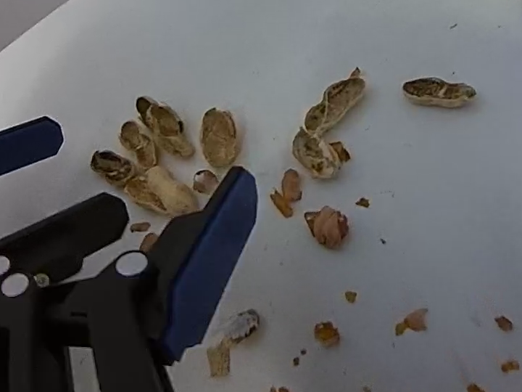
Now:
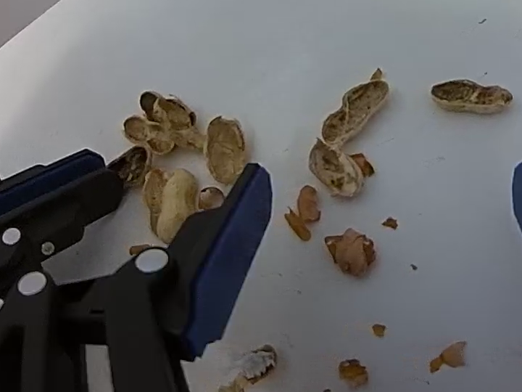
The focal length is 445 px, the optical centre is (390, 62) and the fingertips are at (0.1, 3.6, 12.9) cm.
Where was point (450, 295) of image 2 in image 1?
[415, 267]
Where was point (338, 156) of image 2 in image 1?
[318, 143]
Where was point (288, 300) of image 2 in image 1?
[271, 270]
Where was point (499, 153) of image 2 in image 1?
[466, 143]
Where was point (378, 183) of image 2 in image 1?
[353, 167]
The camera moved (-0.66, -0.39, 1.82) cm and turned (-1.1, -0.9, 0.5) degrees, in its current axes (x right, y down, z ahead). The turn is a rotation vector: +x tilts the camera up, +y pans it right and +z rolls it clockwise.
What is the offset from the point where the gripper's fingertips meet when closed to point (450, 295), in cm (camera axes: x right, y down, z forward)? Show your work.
In image 1: (415, 267)
Lens distortion: too large to triangulate
Depth ≈ 11.1 cm
Right of the camera ≈ 1.7 cm
Down from the camera ≈ 6.5 cm
From the fingertips = (right, down, depth) − fingertips = (1.7, 6.5, 11.1) − (0.1, 3.6, 12.9) = (1.6, 2.9, -1.8) cm
Between the fingers? no
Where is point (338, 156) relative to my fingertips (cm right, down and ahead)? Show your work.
In image 1: (318, 143)
Lens distortion: small
With the camera's turn undone = (318, 143) rotated by (1.1, 0.9, -0.5) degrees = (326, 135)
Parallax in y = 135 − 156 = -21 px
Pixels from centre = 135 − 62 = 73 px
Depth = (focal length × move down − pixels from centre × move ahead) ÷ parallax = (445 × (-0.39) − 73 × 1.82) ÷ (-21) = (-173.55 − 132.86) ÷ (-21) = -306.41 ÷ (-21) = 14.6 cm
Right of the camera = (x − centre x) × depth ÷ focal length = (338 − 390) × 14.6 ÷ 445 = -1.7 cm
Down from the camera = (y − centre y) × depth ÷ focal length = (156 − 62) × 14.6 ÷ 445 = 3.1 cm
From the fingertips = (right, down, depth) − fingertips = (-1.7, 3.1, 14.6) − (0.1, 3.6, 12.9) = (-1.8, -0.5, 1.7) cm
Between the fingers? no
